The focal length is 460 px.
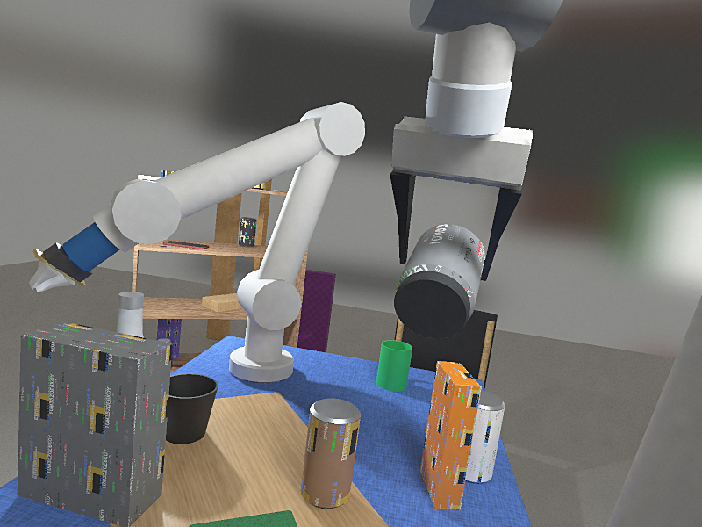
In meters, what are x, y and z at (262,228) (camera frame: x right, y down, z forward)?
(-0.491, -0.193, 2.553)

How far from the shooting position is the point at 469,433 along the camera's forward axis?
59.9 cm

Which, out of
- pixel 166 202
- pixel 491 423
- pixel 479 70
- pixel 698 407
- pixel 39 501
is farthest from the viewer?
pixel 166 202

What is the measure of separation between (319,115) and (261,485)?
661mm

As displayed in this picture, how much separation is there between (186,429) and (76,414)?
0.199 m

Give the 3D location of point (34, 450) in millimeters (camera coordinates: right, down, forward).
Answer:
(-363, 214, 526)

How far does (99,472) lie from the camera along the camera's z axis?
51.0cm

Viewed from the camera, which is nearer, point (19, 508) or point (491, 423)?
point (19, 508)

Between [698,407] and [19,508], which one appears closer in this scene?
[698,407]

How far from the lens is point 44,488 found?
530 millimetres

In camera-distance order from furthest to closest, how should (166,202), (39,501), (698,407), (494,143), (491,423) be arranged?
(166,202), (491,423), (39,501), (494,143), (698,407)

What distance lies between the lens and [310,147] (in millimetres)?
910

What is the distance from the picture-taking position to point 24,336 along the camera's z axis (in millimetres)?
511

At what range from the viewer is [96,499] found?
516 mm

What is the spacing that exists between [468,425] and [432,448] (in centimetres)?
8.1

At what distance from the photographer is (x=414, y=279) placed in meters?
0.448

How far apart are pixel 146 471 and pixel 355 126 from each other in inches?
27.69

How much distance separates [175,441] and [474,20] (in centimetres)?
66.4

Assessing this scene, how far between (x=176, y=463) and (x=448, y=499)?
1.232ft

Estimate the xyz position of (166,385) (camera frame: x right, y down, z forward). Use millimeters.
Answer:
(-219, 144, 543)

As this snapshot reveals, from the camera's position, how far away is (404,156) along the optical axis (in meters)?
0.430

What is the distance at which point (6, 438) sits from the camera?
2.065 metres

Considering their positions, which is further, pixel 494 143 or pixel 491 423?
pixel 491 423
